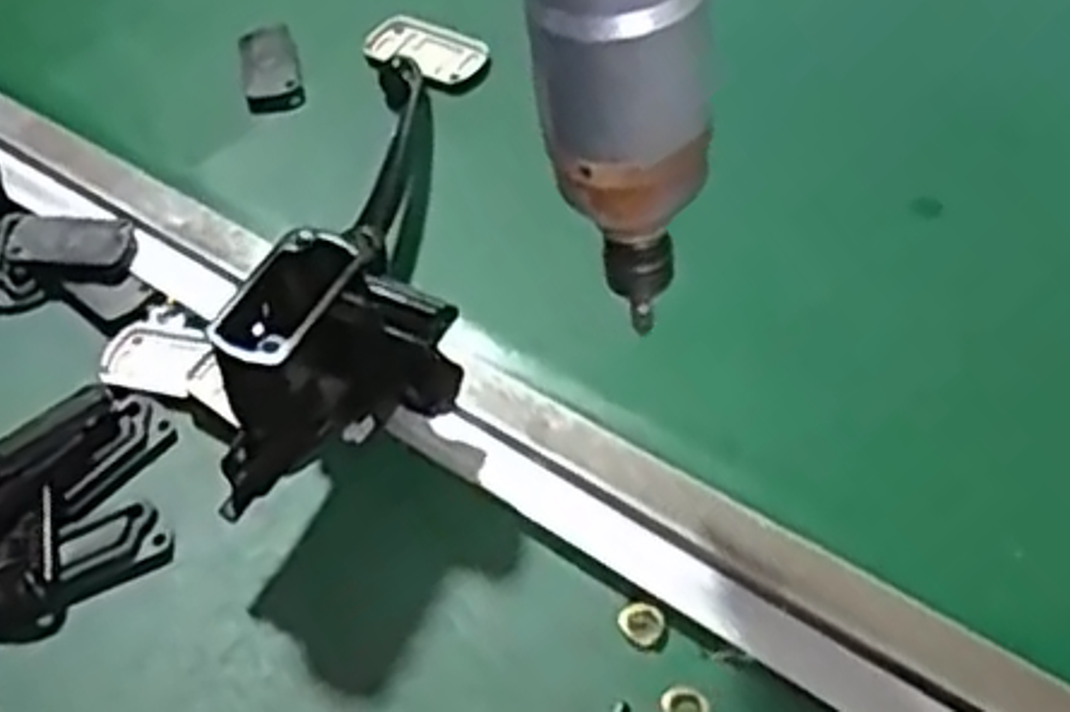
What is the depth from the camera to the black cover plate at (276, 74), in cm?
57.5
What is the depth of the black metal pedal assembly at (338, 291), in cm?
47.4
